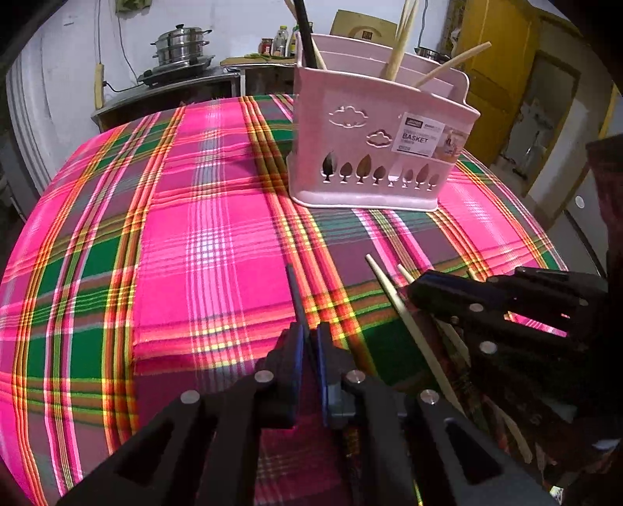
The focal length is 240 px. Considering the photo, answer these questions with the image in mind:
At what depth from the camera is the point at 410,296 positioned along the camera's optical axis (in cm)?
13.7

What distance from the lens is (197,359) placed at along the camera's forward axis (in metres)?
0.112

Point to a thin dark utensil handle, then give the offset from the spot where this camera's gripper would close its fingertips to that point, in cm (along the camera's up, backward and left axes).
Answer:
[295, 290], offset (2.1, -1.3, 0.7)

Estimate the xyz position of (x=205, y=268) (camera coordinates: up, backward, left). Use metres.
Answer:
(-0.001, -0.146, 0.066)

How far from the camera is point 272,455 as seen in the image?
0.089 m

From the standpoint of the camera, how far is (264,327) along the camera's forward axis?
0.128 meters

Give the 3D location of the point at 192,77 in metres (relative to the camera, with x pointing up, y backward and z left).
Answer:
(0.809, -0.685, 0.492)

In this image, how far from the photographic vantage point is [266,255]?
15.7 centimetres

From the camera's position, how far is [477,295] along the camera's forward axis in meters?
0.102

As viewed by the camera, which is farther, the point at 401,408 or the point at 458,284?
the point at 458,284

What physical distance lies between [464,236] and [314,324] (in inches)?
6.67

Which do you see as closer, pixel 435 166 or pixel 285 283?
pixel 285 283

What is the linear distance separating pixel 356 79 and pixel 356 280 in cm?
12.8

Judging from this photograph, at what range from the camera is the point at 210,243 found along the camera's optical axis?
0.517 ft

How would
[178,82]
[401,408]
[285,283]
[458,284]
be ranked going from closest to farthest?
[401,408], [458,284], [285,283], [178,82]

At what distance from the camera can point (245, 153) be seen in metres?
0.237

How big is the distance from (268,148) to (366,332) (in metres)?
0.221

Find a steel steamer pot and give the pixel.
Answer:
[180,44]

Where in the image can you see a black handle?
[307, 35]

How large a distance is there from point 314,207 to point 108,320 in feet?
0.583

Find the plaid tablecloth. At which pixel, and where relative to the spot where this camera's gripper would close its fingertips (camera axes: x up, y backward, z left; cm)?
[175,241], offset (5.4, -2.6, 9.7)
